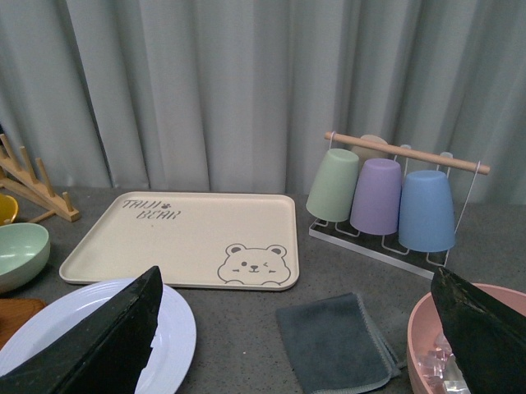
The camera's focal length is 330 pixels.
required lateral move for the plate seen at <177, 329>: Left.
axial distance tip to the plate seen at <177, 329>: 7 inches.
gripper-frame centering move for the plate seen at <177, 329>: Left: 4 inches and down: 10 inches.
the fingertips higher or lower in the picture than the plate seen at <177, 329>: Higher.
